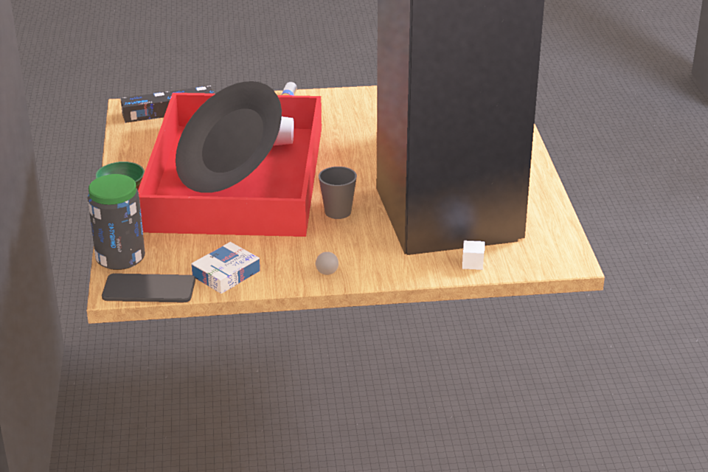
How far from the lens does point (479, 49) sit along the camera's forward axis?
84.25 inches

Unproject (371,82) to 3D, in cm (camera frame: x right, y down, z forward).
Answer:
(5.6, -50.0, 433.5)

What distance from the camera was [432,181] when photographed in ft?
7.410

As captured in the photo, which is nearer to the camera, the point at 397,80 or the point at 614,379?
the point at 397,80

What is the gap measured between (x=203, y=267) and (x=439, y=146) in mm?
448

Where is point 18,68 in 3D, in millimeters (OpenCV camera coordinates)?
(-690, -344, 2745)

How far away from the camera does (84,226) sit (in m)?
3.619

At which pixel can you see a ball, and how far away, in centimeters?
(327,263), 225.7 centimeters

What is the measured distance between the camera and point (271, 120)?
7.994ft

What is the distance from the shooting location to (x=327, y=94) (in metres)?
2.841

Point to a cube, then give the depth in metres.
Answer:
(473,255), 2.279 metres

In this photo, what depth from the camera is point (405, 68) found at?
2160 mm

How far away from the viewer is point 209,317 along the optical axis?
3.275m

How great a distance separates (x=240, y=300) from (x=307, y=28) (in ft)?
8.524

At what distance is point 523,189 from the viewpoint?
2.313 m

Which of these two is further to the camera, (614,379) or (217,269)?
(614,379)

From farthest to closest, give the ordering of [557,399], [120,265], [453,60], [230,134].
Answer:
[557,399] → [230,134] → [120,265] → [453,60]

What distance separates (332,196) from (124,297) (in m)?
0.426

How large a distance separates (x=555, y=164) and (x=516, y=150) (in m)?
1.661
